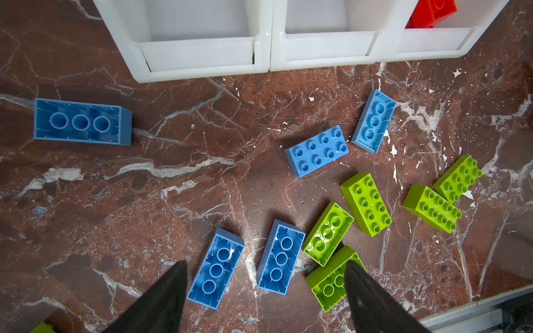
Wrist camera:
Taking leftward in the camera view as positive, is the sideways position of the red lego located at 434,16 minus that of the gripper negative or positive? -> Negative
If you're looking at the red lego located at 434,16 in the image and want to look at the blue brick located at 71,121 next, which way do you shift your gaze, left or right? -> Left
